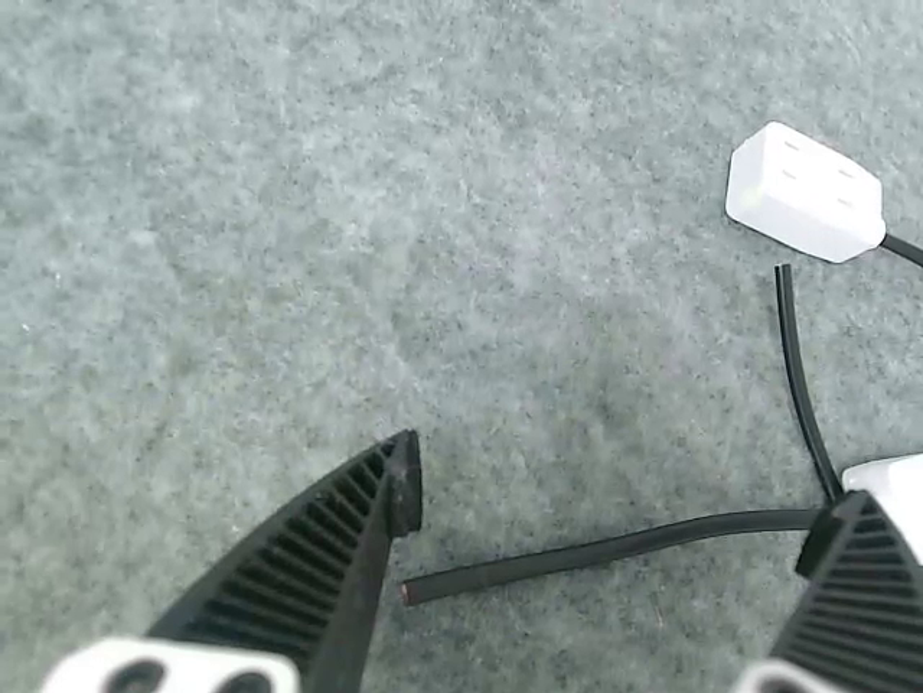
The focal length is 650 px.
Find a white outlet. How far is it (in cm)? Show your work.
Position in the image: (805, 191)
Opposite edges: (732, 159), (884, 235)
Span in the image = √((884 - 732)² + (235 - 159)²) = 170 px
True span ≈ 5.5 cm
Depth = focal length × true span / span in the image = 650 × 5.5 / 170 = 21.0 cm
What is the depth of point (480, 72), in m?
0.202
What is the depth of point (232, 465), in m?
0.145
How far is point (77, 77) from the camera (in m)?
0.163
